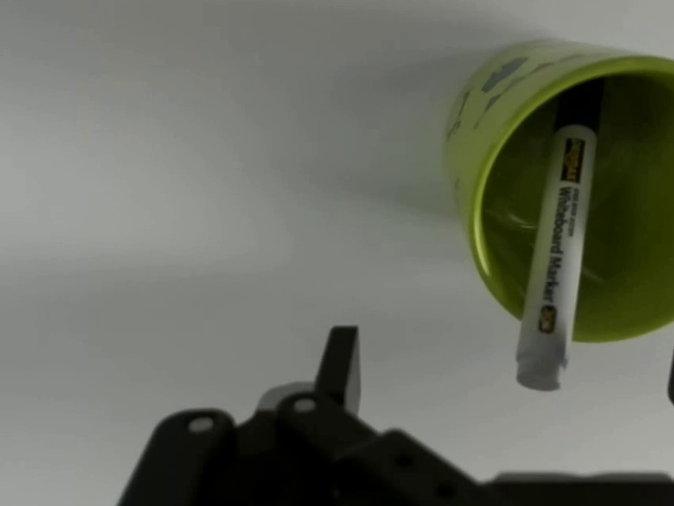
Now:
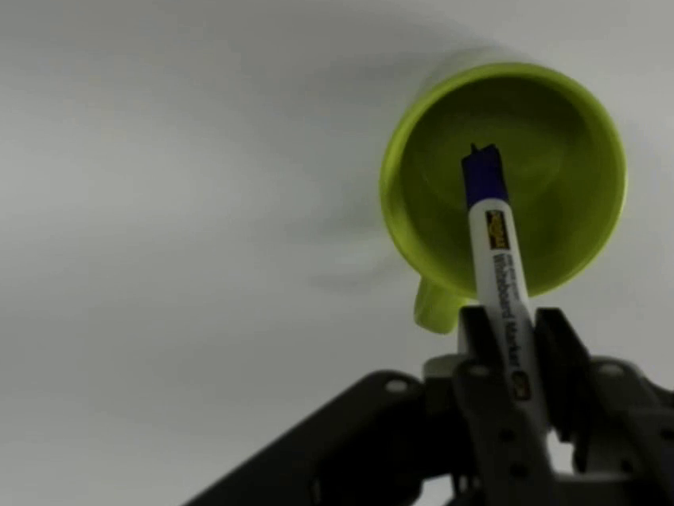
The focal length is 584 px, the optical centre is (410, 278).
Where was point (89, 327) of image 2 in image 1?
[52, 432]
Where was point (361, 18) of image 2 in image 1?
[323, 82]
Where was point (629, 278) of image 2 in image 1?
hidden
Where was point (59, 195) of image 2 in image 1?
[0, 298]
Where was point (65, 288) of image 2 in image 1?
[20, 394]
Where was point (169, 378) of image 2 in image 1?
hidden
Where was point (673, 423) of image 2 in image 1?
on the gripper
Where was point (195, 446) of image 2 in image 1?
out of view
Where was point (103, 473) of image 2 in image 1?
out of view
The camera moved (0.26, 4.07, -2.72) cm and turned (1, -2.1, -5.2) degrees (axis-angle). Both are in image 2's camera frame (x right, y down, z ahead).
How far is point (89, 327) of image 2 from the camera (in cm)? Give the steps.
Same point in image 1: (52, 432)
Lens distortion: small
With the camera's turn undone = (52, 432) rotated by (-1, 2.1, 5.2) degrees = (67, 408)
Shift in y = 408 - 327 = 81 px
Pixels from centre = 408 - 278 = 130 px
Depth = (focal length · move down - pixels from centre · move ahead) / shift = (584 · 4.07 - 130 · (-2.72)) / 81 = (2376.88 - (-353.6)) / 81 = 2730.48 / 81 = 33.7 cm
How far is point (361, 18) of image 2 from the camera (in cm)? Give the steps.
Same point in image 1: (323, 82)
Lens distortion: small
With the camera's turn undone = (323, 82) rotated by (-1, 2.1, 5.2) degrees = (363, 88)
Shift in y = 88 - 18 = 70 px
Pixels from centre = 88 - 278 = -190 px
Depth = (focal length · move down - pixels from centre · move ahead) / shift = (584 · 4.07 - (-190) · (-2.72)) / 70 = (2376.88 - 516.8) / 70 = 1860.08 / 70 = 26.6 cm
